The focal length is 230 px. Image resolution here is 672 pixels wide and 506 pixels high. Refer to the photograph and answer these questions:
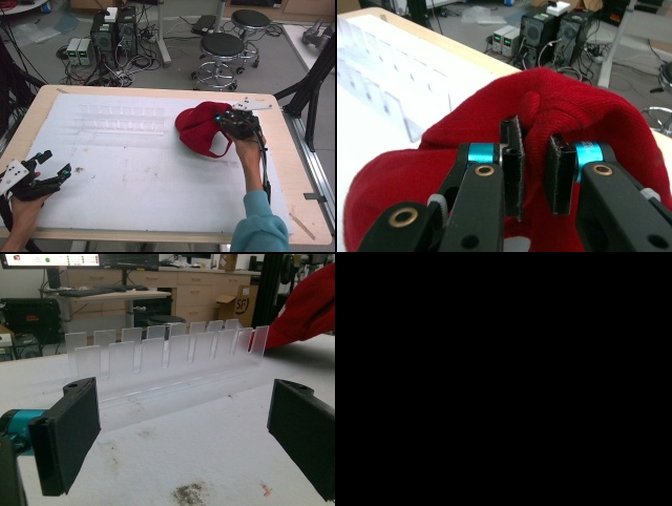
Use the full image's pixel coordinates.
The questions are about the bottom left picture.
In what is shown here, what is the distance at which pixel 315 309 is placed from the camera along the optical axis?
403 millimetres

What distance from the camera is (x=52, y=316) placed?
2370 mm

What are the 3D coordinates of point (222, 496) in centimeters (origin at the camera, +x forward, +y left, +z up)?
(15.9, -3.8, -8.1)

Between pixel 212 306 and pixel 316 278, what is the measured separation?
3025mm

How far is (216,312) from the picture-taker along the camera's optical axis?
3352 mm

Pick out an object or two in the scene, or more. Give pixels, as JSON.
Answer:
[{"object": "clear slotted rack", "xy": [165, 353]}]

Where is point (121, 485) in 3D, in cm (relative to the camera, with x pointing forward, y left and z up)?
(16.3, 3.3, -7.6)

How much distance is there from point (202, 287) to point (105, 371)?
10.307ft

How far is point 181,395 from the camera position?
0.940 feet

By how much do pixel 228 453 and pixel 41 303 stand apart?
261.4 cm

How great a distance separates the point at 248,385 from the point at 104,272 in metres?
2.466

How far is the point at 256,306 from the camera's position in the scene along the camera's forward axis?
5.090 ft

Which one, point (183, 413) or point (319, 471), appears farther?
point (183, 413)

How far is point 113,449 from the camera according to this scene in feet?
0.641

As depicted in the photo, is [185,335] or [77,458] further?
[185,335]

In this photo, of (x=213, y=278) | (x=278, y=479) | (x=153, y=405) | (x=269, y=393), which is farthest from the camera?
(x=213, y=278)

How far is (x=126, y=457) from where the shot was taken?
189mm

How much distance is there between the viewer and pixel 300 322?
415 mm
